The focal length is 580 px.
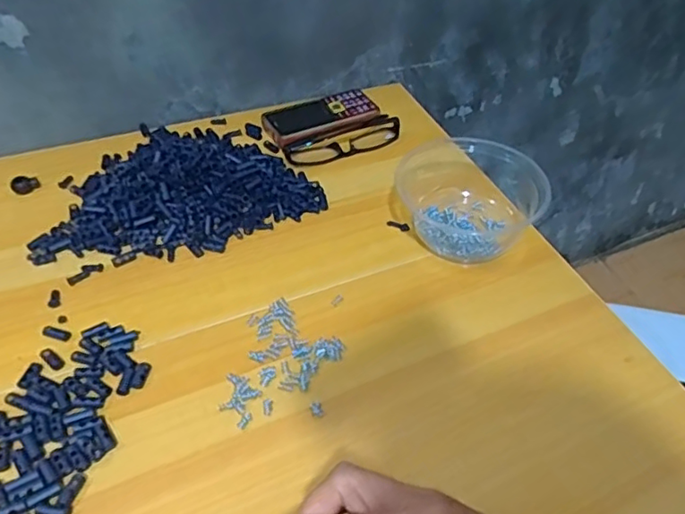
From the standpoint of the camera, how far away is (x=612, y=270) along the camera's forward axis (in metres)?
1.170

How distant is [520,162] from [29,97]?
484 millimetres

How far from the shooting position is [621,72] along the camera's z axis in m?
0.893

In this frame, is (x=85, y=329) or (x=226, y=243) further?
(x=226, y=243)

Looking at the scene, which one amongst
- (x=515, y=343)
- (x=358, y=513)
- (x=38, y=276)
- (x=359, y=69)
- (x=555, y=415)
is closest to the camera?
(x=358, y=513)

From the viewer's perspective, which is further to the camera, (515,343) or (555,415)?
(515,343)

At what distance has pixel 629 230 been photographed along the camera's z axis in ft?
3.892

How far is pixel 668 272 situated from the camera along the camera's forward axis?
1.139m

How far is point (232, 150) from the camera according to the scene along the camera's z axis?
61.1cm

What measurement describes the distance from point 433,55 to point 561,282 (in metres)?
0.393

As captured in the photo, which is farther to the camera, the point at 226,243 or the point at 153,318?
the point at 226,243

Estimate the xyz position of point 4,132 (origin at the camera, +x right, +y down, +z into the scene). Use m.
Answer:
(-0.331, -0.125, 0.634)

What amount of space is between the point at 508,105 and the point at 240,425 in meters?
0.640

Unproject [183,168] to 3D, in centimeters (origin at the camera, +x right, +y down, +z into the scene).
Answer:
(-14.3, -8.1, 55.6)

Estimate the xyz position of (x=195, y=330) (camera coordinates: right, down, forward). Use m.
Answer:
(-0.111, 0.057, 0.471)

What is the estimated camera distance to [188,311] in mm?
485

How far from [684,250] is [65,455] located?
3.863 feet

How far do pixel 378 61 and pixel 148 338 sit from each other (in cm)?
44.4

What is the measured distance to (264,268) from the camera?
51.7cm

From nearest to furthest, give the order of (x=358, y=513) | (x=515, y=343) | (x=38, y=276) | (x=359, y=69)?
(x=358, y=513)
(x=515, y=343)
(x=38, y=276)
(x=359, y=69)

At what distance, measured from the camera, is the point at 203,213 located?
54.4 cm

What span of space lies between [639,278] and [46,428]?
3.578 feet

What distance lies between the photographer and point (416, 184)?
534 millimetres
